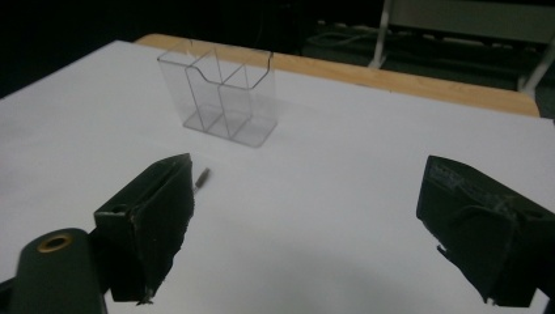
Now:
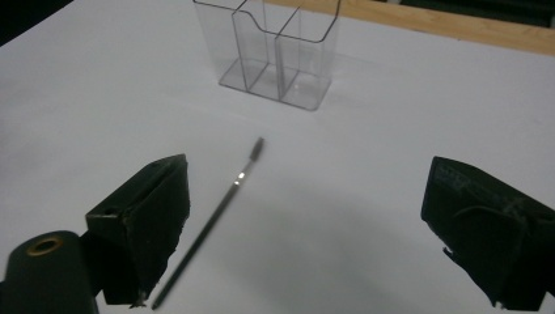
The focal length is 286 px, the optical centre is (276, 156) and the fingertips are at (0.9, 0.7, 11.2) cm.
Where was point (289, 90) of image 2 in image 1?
[240, 131]
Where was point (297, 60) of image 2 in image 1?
[250, 107]
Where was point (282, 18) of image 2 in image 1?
[232, 73]
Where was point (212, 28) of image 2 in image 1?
[173, 80]
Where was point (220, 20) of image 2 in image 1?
[178, 74]
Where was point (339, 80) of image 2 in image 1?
[284, 122]
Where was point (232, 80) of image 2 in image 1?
[194, 123]
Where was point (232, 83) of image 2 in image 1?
[194, 125]
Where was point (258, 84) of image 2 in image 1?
[215, 126]
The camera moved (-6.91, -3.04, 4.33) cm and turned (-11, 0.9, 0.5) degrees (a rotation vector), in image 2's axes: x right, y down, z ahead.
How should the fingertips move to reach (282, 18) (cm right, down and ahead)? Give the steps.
In image 1: (232, 73)
Lens distortion: small
With the camera's turn undone = (232, 73) rotated by (11, -0.9, -0.5) degrees = (223, 9)
Shift in x = 223 - 282 = -59 px
Pixels from centre = 223 - 276 = -53 px
Depth = (focal length · move right - pixels from centre · move ahead) / shift = (286 · (-6.91) - (-53) · 4.33) / (-59) = (-1976.26 - (-229.49)) / (-59) = -1746.77 / (-59) = 29.6 cm
Right of the camera = (x - centre x) · depth / focal length = (282 - 276) · 29.6 / 286 = 0.6 cm
Down from the camera = (y - centre y) · depth / focal length = (18 - 156) · 29.6 / 286 = -14.3 cm
Offset = (right, down, depth) - fingertips = (0.6, -14.3, 29.6) - (0.9, 0.7, 11.2) = (-0.3, -15.0, 18.4) cm
Between the fingers? no
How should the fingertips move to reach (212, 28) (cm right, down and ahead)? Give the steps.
In image 1: (173, 80)
Lens distortion: small
With the camera's turn undone = (173, 80) rotated by (11, -0.9, -0.5) degrees = (159, 18)
Shift in x = 159 - 212 = -53 px
Pixels from centre = 159 - 276 = -117 px
Depth = (focal length · move right - pixels from centre · move ahead) / shift = (286 · (-6.91) - (-117) · 4.33) / (-53) = (-1976.26 - (-506.61)) / (-53) = -1469.65 / (-53) = 27.7 cm
Right of the camera ≈ -6.3 cm
Down from the camera ≈ -12.6 cm
Offset = (right, down, depth) - fingertips = (-6.3, -12.6, 27.7) - (0.9, 0.7, 11.2) = (-7.2, -13.3, 16.5) cm
Between the fingers? no
